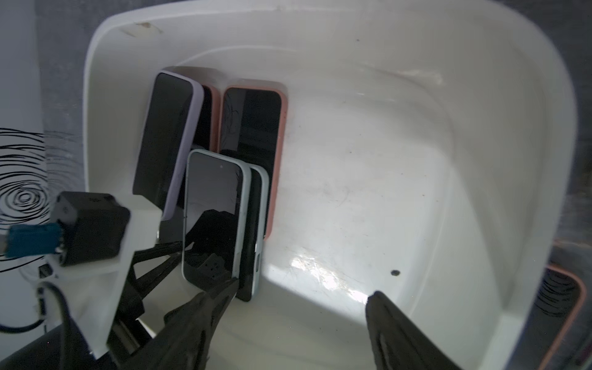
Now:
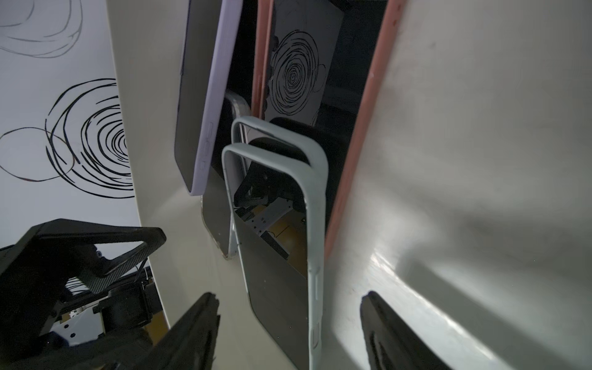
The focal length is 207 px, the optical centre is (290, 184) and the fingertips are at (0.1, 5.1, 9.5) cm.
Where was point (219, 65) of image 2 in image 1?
[190, 128]
